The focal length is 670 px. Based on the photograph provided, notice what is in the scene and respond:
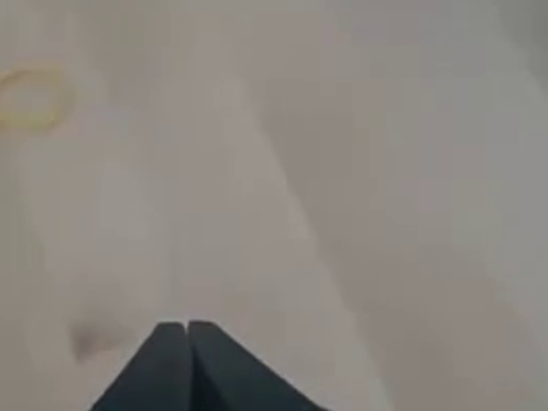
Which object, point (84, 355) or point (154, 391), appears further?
point (84, 355)

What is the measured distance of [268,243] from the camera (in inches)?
9.57

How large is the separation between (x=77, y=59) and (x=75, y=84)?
11 mm

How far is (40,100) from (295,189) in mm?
109

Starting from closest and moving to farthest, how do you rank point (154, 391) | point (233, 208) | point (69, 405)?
1. point (154, 391)
2. point (69, 405)
3. point (233, 208)

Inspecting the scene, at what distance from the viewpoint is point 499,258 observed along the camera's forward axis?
0.240 m

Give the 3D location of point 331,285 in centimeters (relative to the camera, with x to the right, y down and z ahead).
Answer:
(1.8, 2.7, 23.8)

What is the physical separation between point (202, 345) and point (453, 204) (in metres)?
0.168

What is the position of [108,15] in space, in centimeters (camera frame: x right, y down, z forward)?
(-6.8, -7.9, 27.6)

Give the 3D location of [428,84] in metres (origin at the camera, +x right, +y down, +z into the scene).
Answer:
(0.053, -0.043, 0.262)

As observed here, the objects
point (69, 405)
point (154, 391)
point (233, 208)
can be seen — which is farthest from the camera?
point (233, 208)

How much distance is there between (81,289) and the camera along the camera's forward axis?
238 mm

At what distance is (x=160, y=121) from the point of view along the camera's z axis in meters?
0.260

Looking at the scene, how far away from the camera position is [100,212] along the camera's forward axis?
0.814ft

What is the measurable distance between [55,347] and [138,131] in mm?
88

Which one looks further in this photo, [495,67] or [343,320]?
[495,67]

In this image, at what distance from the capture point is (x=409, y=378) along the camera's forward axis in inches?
8.96

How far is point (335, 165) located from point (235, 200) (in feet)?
0.121

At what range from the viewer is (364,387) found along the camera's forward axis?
227 mm

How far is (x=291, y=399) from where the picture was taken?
0.079 m

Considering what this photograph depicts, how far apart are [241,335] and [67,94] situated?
0.119 metres

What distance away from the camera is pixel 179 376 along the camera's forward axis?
0.082 m
